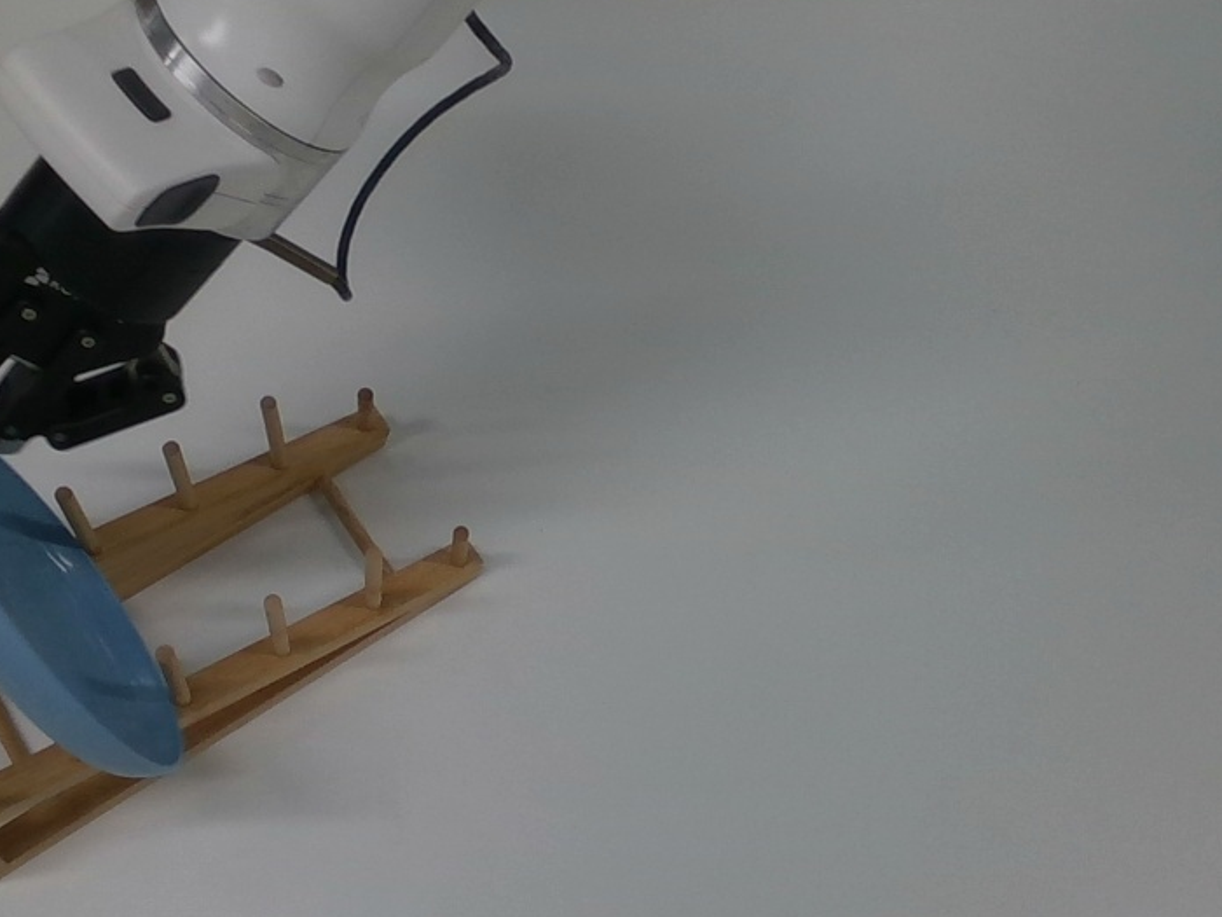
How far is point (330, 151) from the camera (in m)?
0.54
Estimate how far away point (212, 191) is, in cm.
51.4
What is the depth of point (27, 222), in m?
0.55
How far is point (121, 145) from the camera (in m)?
0.48
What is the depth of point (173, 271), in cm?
55.4
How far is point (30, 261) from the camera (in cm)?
56.8
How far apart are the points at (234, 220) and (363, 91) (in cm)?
6.3
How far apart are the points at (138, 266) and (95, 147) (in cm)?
7.9
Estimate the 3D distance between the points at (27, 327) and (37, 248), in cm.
4.0
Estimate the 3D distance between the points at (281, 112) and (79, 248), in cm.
8.9
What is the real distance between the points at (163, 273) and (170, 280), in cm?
0.6
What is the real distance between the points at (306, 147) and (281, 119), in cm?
1.6
